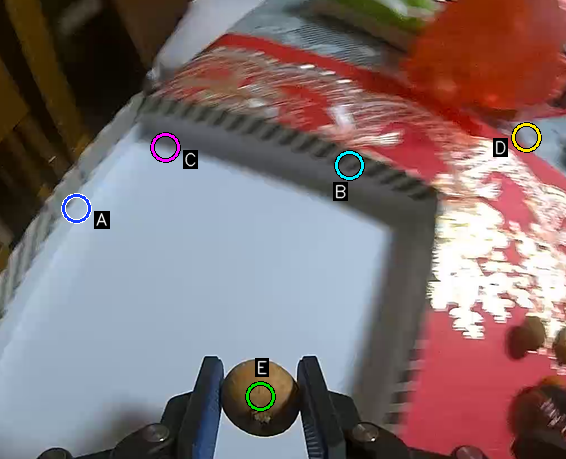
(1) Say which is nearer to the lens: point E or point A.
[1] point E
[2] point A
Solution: 1
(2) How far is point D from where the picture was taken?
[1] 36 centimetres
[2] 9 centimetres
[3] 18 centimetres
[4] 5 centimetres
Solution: 1
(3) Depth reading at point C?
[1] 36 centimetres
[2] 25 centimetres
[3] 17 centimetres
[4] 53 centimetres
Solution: 2
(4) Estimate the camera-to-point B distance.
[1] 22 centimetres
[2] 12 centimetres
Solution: 1
